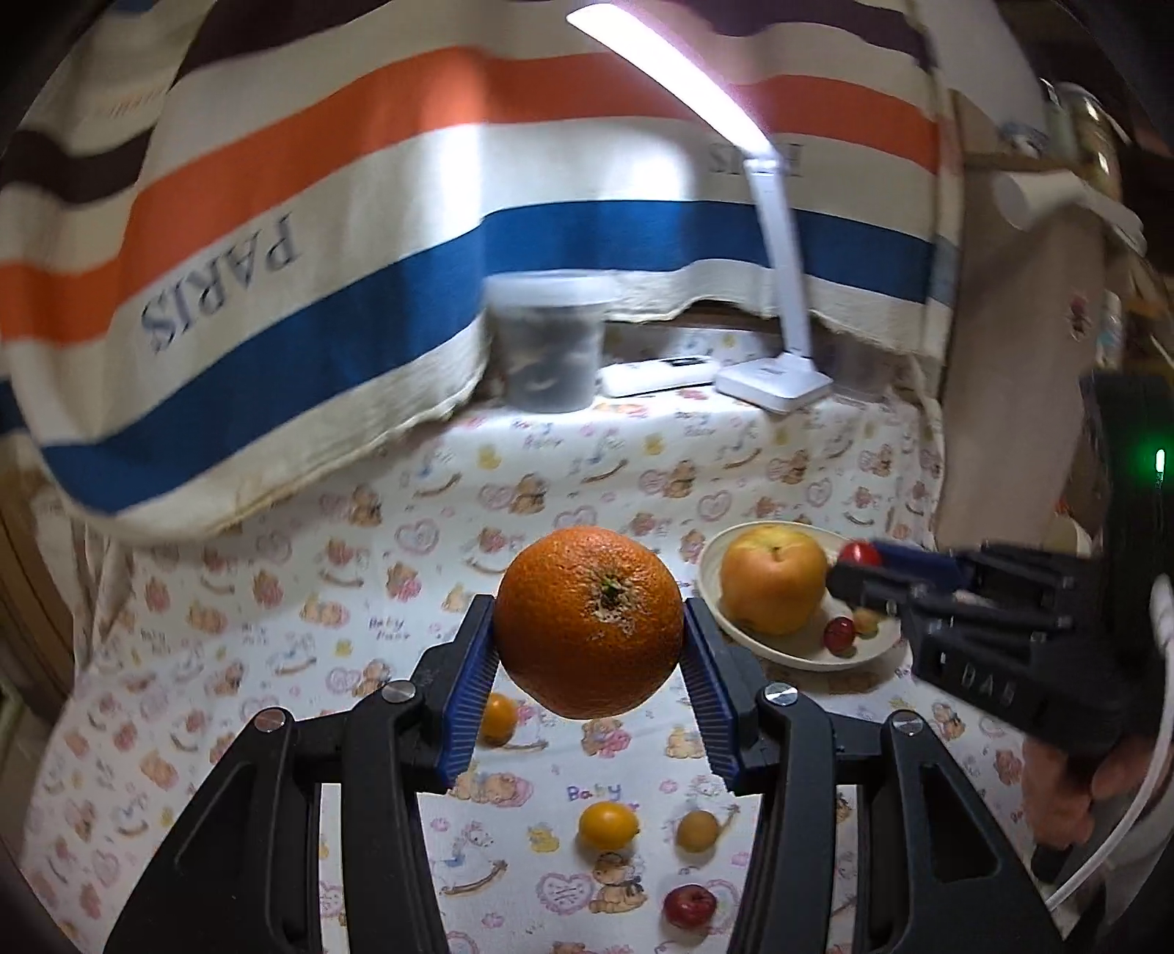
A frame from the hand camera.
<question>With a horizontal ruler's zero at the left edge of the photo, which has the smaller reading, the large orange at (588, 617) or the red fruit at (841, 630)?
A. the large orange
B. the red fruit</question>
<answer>A</answer>
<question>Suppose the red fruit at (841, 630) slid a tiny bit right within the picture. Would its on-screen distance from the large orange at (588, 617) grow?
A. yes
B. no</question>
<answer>A</answer>
